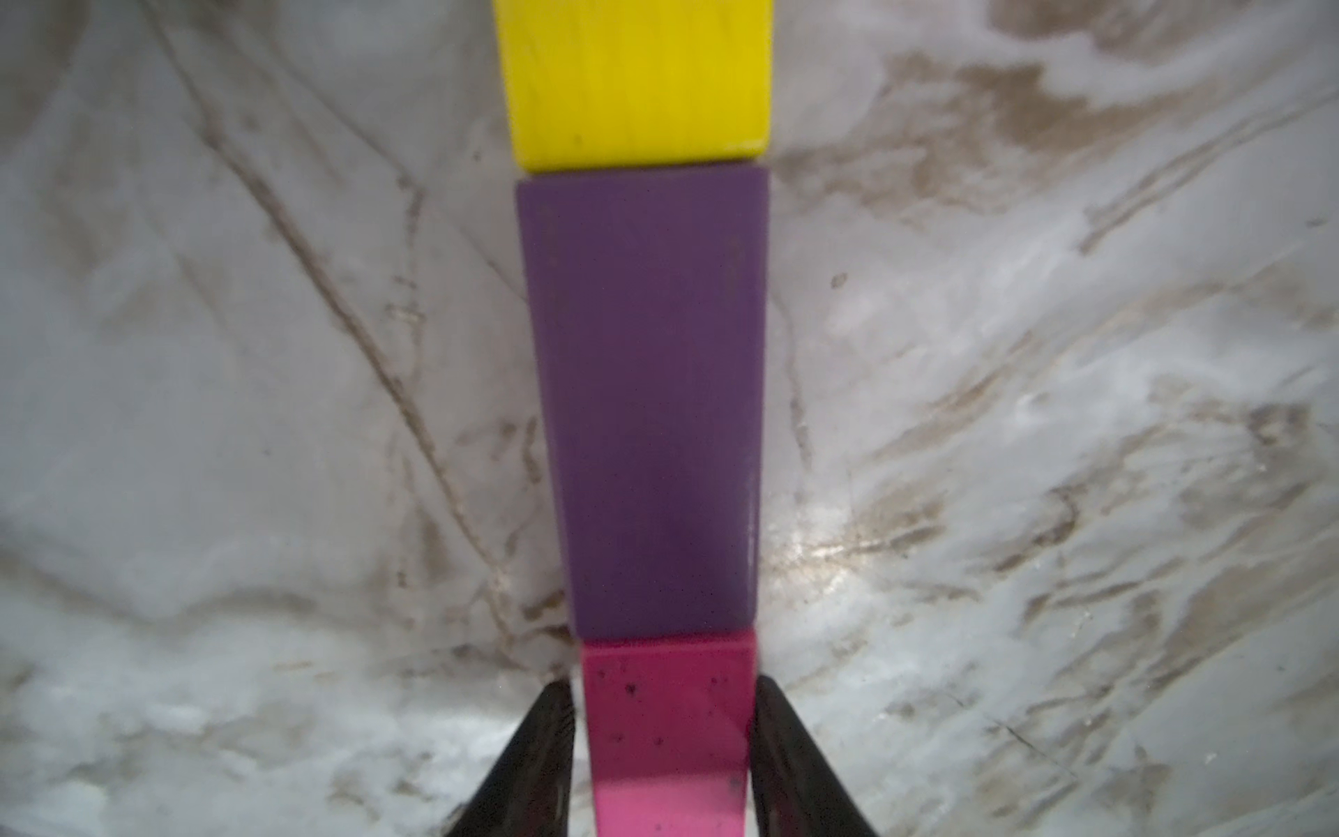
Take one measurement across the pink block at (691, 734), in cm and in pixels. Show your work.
Real size ≈ 2.7 cm
Opposite edges: (588, 738), (747, 733)
Apparent size = √((747 − 588)² + (738 − 733)²) = 159 px
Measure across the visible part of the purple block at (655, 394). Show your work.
Real size ≈ 6.0 cm
Opposite edges: (640, 169), (672, 634)
Apparent size = √((672 − 640)² + (634 − 169)²) = 466 px
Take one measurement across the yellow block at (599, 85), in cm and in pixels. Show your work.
Real size ≈ 2.8 cm
Opposite edges: (505, 85), (770, 85)
Apparent size = 770 − 505 = 265 px
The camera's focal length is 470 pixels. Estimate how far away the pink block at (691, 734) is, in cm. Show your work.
Distance = focal length × real size / apparent size = 470 × 2.7 / 159 = 8.0 cm
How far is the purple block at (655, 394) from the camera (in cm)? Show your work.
Distance = focal length × real size / apparent size = 470 × 6.0 / 466 = 6.1 cm
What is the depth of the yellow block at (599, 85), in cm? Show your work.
Distance = focal length × real size / apparent size = 470 × 2.8 / 265 = 5.0 cm
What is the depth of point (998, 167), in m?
0.07
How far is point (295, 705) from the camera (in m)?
0.09
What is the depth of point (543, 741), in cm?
7.6
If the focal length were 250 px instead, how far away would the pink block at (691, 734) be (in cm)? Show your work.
Distance = focal length × real size / apparent size = 250 × 2.7 / 159 = 4.2 cm
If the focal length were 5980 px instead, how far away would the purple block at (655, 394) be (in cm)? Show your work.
Distance = focal length × real size / apparent size = 5980 × 6.0 / 466 = 77.0 cm
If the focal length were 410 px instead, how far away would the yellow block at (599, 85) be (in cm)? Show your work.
Distance = focal length × real size / apparent size = 410 × 2.8 / 265 = 4.3 cm
